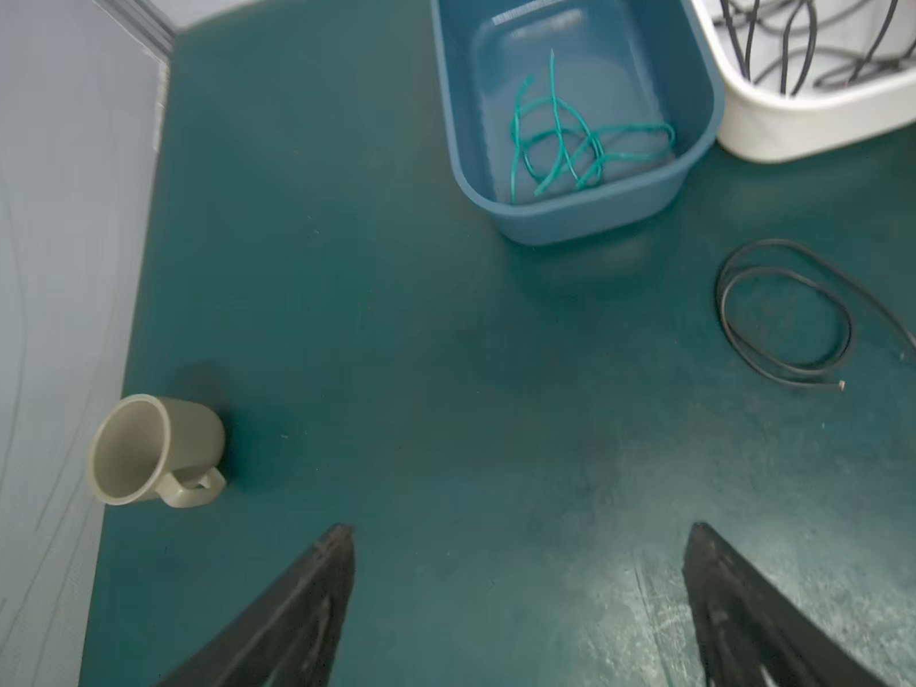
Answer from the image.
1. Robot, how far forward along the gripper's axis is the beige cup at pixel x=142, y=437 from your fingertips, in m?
0.163 meters more.
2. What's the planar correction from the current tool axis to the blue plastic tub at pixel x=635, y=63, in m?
The gripper should go 0.101 meters to the right and 0.129 meters up.
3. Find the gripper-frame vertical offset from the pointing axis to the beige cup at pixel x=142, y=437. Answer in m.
The up/down offset of the beige cup at pixel x=142, y=437 from the tool axis, in the gripper frame, is 0.106 meters down.
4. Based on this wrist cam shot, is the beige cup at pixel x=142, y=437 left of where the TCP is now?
yes
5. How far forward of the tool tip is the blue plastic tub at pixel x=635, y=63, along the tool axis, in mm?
Estimated 303 millimeters.
